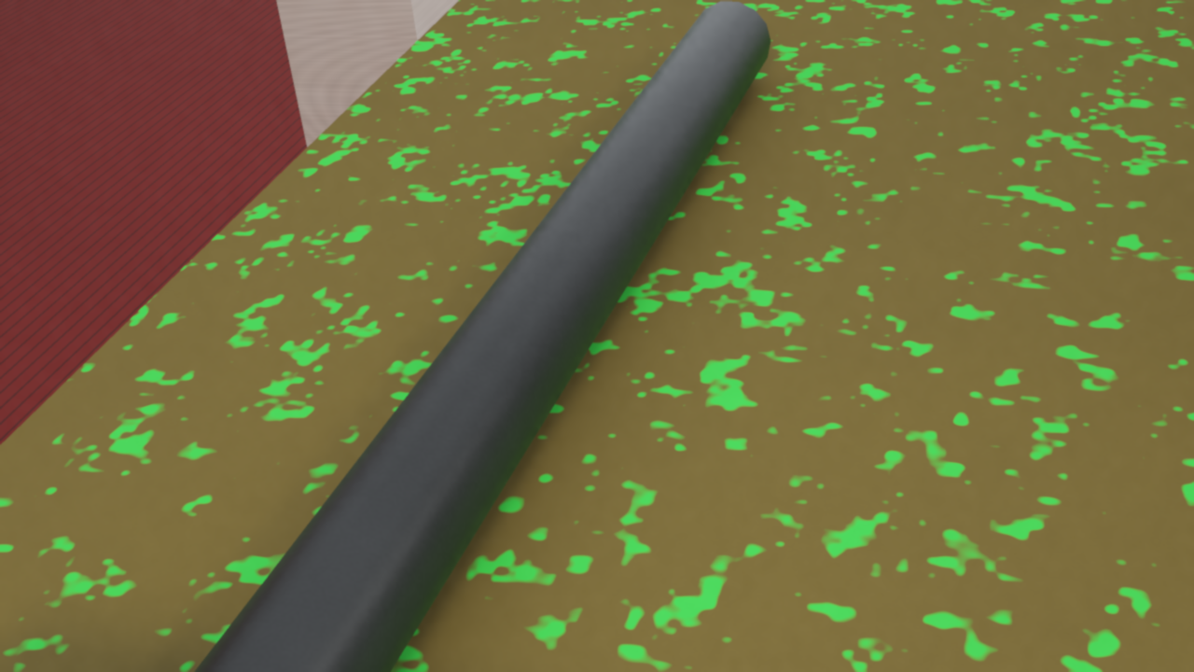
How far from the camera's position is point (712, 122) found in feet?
1.22

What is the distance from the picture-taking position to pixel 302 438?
0.29 meters

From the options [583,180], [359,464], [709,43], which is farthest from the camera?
[709,43]

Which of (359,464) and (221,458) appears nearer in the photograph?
(359,464)

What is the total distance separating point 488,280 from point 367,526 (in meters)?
0.13

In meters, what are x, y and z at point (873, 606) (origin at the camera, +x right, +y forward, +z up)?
(0.046, 0.235, -0.045)

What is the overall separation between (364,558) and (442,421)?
0.118ft

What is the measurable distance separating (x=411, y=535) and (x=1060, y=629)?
4.17 inches

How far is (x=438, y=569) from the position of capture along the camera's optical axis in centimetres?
23.1

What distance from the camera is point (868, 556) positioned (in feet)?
0.81

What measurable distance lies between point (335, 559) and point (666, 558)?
6.2 cm

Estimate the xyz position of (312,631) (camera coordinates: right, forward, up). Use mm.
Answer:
(-42, 206, -43)

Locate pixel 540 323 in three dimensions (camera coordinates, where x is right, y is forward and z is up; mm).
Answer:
(-11, 278, 2)

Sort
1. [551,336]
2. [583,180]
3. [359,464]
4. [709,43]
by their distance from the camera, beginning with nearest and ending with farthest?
[359,464] → [551,336] → [583,180] → [709,43]

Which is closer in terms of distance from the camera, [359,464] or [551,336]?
[359,464]

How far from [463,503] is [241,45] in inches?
124.37

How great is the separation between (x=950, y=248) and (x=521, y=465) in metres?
0.12

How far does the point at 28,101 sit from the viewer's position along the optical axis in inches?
118.95

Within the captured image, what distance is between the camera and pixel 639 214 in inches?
12.72

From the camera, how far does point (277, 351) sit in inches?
12.68

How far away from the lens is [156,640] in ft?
0.80

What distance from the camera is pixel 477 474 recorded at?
0.805 feet
